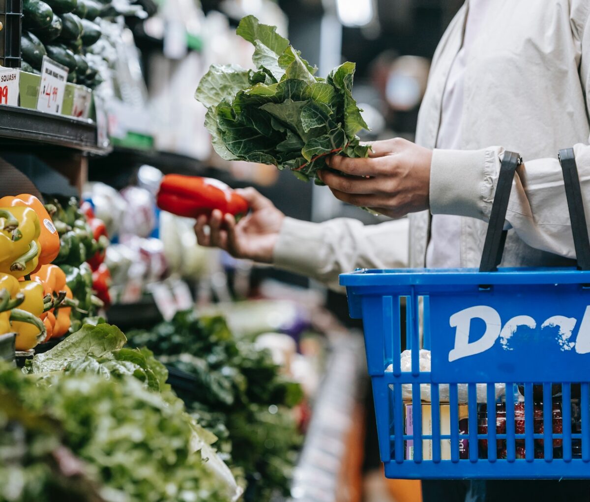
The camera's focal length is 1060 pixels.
please estimate depth for the green leafy vegetable at column 280, row 106
(in feet) Answer in JSON.
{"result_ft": 4.3}
Camera-to-plastic produce bag at column 440, row 386 range? (in feet) Answer in JSON.
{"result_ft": 4.3}
How much more distant than the orange bell pepper at column 49, row 288 is the red bell pepper at column 198, row 196? (in feet) Answer in JSON.
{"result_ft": 1.6}
What distance is point column 374, row 309 from the camera at? (in feet) Answer in JSON.
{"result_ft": 4.2}
